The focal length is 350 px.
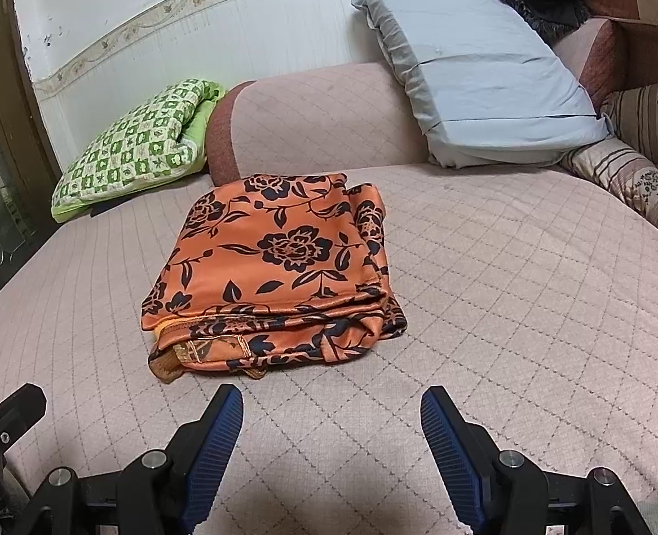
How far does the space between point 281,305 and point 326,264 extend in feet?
0.201

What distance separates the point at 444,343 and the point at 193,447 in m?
0.245

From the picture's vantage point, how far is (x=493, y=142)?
547 millimetres

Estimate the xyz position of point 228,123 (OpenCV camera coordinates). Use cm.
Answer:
(-23.8, -34.8, 76.2)

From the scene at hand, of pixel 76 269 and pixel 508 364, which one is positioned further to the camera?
pixel 76 269

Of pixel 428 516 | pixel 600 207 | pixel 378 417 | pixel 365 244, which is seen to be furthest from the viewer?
pixel 600 207

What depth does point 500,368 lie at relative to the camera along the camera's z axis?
9.74 inches

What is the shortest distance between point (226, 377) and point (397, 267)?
0.218 m

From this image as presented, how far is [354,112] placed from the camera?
27.75 inches

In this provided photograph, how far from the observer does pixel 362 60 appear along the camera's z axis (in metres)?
0.885

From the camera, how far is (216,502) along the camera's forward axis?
0.615ft

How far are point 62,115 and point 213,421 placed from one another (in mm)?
1556

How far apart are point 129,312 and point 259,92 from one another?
0.616m

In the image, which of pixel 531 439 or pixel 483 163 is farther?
pixel 483 163

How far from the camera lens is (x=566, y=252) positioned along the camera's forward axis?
36.1 cm

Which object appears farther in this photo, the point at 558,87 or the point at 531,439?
the point at 558,87

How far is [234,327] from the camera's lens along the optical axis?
0.269 m

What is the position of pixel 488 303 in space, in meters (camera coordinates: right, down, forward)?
(0.156, 0.034, 0.313)

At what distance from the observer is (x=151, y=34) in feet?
2.781

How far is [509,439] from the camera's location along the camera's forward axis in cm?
19.5

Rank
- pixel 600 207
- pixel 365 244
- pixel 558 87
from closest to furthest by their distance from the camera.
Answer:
pixel 365 244 → pixel 600 207 → pixel 558 87

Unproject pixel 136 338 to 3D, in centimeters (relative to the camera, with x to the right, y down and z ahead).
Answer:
(-21.8, 7.7, 34.4)

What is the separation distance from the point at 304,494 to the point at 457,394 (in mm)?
133
